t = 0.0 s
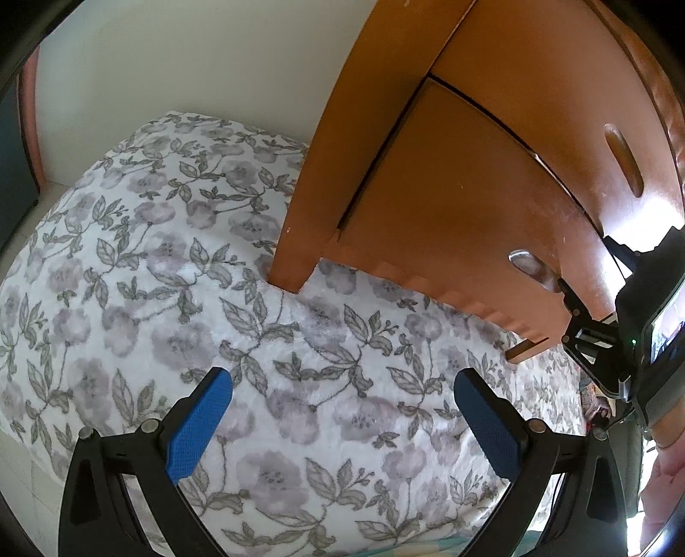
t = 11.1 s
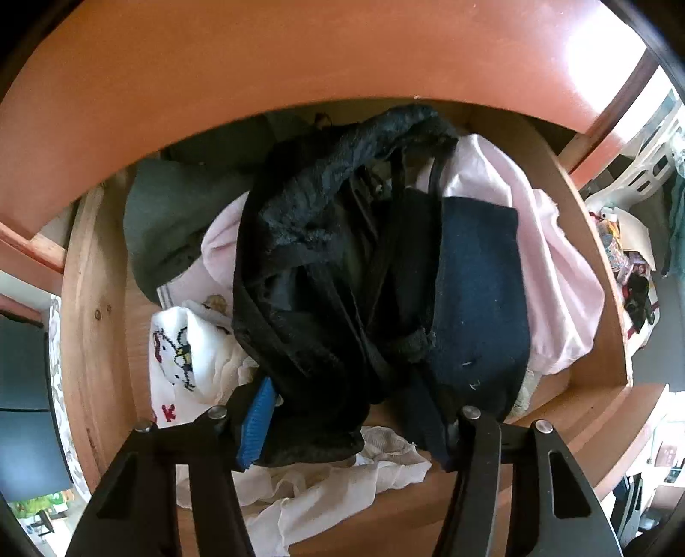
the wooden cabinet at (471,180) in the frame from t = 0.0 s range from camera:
15.4 cm
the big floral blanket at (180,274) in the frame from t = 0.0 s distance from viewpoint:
27.3 cm
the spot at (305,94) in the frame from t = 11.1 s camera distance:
6.4 cm
